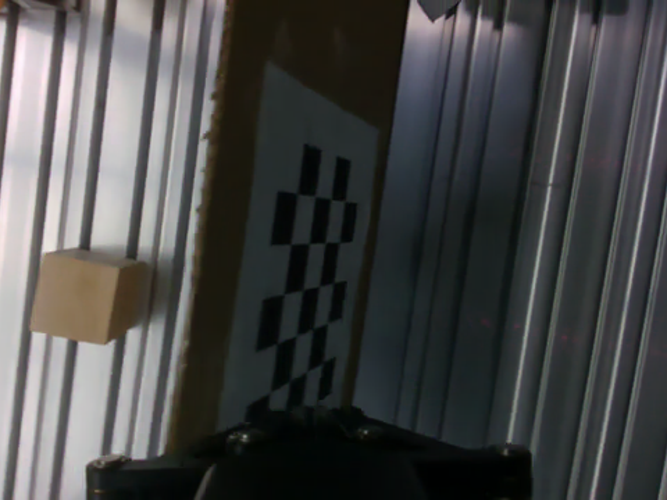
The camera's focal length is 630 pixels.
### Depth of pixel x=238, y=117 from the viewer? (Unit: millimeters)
283 mm.

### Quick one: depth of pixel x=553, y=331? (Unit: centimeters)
53.9 cm.

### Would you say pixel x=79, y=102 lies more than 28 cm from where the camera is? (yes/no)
Yes.

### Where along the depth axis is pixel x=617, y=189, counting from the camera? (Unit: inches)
20.9 in.

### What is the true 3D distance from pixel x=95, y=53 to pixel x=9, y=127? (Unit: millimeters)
95 mm.

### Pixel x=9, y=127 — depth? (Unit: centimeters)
51.9 cm.

